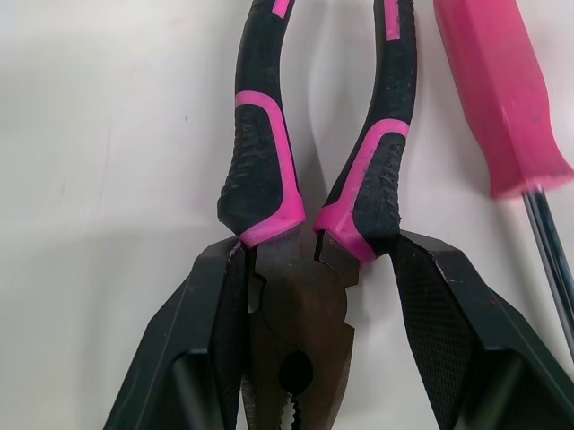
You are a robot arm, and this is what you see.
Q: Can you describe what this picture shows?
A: Two hand tools with pink on their handles lie on a white surface, with the black fingers of a gripper reaching in from the bottom edge.
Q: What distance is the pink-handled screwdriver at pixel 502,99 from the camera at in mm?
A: 99 mm.
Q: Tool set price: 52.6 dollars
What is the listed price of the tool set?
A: 52.6 dollars
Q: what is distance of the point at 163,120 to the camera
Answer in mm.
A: 113 mm.
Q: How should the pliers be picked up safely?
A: Hold them by the cushioned handles and keep clear of the jaws.
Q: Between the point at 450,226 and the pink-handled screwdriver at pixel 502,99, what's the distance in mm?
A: 39 mm.
